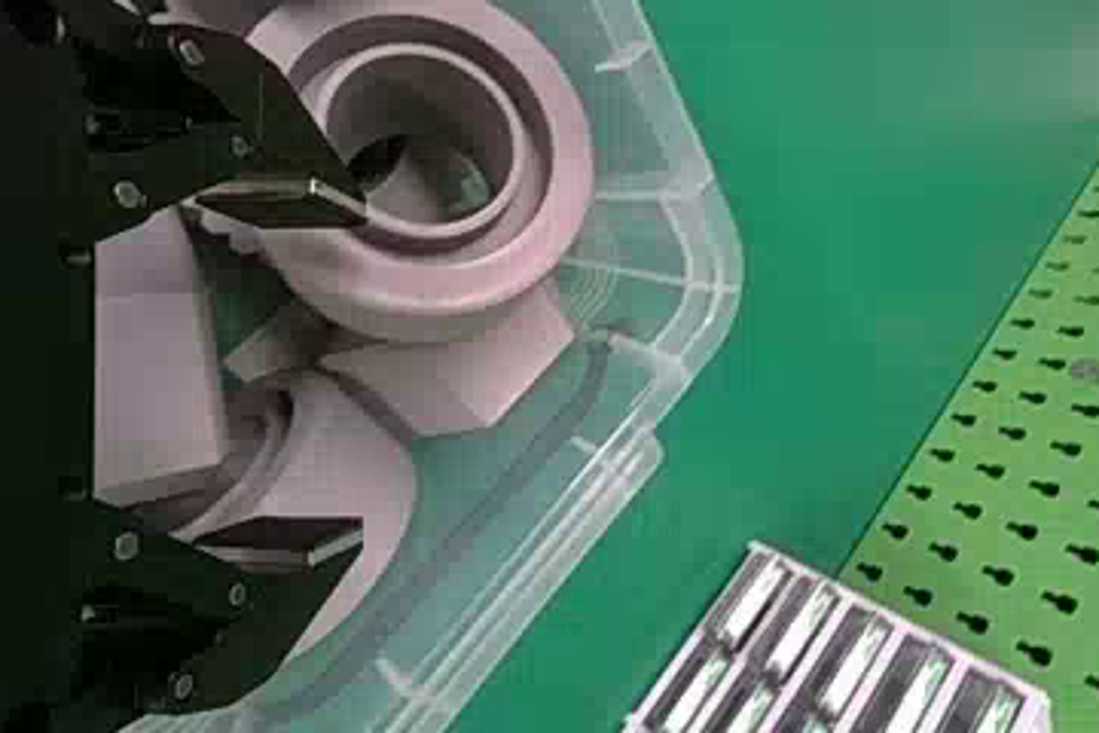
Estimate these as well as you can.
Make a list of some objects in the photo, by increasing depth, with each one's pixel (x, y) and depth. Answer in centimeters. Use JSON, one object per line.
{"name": "gray plastic pipe fitting", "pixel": [300, 447], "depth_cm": 20.6}
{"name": "gray plastic pipe fitting", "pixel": [465, 135], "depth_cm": 22.0}
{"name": "clear plastic bin", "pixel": [651, 285], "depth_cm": 26.2}

